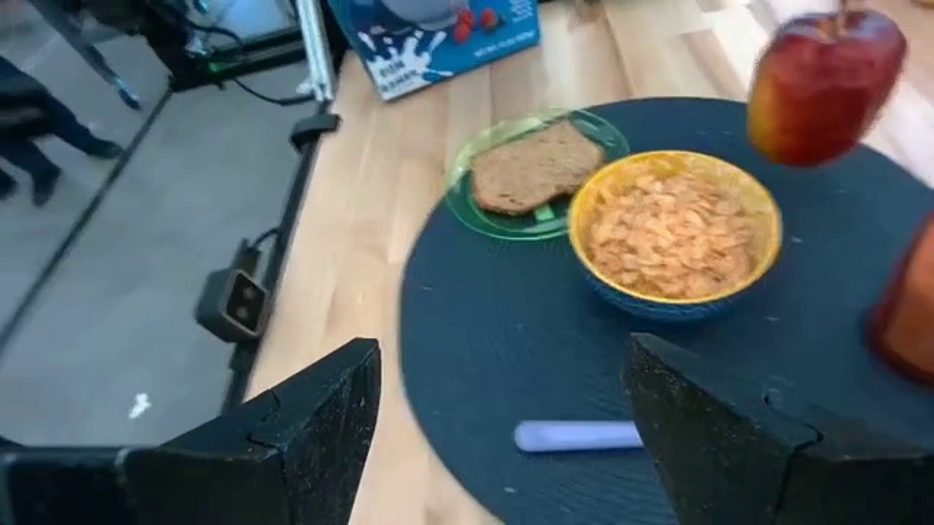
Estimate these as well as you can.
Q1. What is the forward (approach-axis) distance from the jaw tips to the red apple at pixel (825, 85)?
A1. 0.193 m

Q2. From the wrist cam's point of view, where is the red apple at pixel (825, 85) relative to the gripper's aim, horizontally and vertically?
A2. right by 0.198 m, up by 0.058 m

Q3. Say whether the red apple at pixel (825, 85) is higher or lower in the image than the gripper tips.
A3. higher

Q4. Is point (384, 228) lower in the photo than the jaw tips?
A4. no

